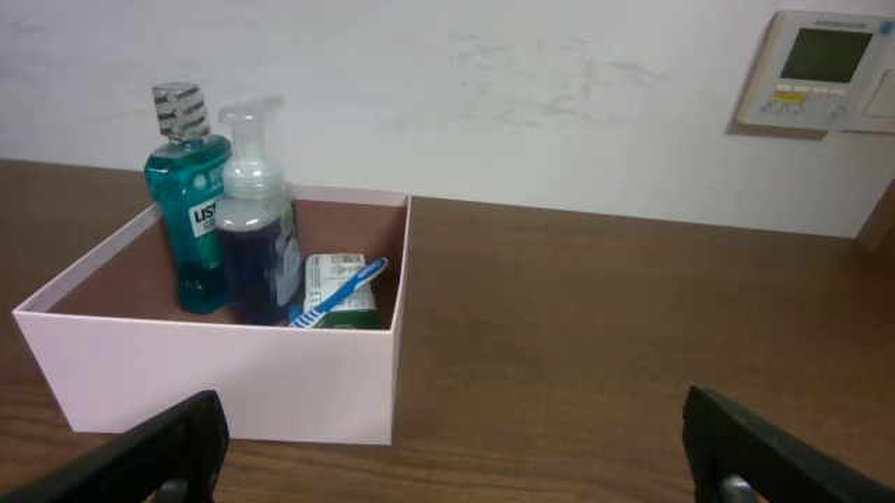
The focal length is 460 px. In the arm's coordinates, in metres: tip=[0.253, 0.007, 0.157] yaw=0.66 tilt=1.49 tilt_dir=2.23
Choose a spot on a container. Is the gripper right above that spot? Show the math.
Container: pixel (210, 370)
Where the gripper would land: below the picture
Gap right in the picture ≈ -0.121 m
Gap up in the picture ≈ 0.115 m
Picture right, in the arm's axes = (cos(yaw), sin(yaw)) = (cos(0.66), sin(0.66)) = (0.790, 0.613)
Picture up, in the arm's axes = (-sin(yaw), cos(yaw)) = (-0.613, 0.790)
Move = gap right · picture right + gap up · picture up = -0.121 · (0.790, 0.613) + 0.115 · (-0.613, 0.790) = (-0.166, 0.017) m
Target = tip + move = (0.253, 0.007) + (-0.166, 0.017) = (0.087, 0.024) m
Distance to move = √((-0.166)² + 0.017²) = 0.167 m
Lined up (within 0.02 m)? 0.167 ≥ 0.02, so no
